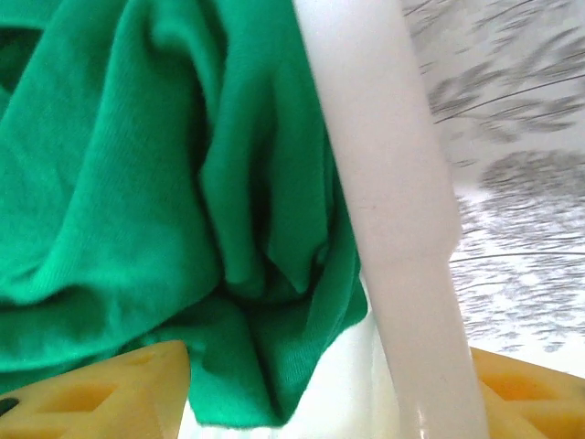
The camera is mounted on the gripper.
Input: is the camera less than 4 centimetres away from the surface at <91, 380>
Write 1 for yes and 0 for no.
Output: 0
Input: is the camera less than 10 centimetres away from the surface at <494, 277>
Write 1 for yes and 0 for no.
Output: 0
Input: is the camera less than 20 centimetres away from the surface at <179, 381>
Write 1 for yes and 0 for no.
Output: 1
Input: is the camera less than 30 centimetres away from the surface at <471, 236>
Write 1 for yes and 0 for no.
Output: 1
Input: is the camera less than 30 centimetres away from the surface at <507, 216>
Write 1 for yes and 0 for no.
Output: 1
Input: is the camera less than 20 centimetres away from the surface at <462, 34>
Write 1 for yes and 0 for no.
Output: 1
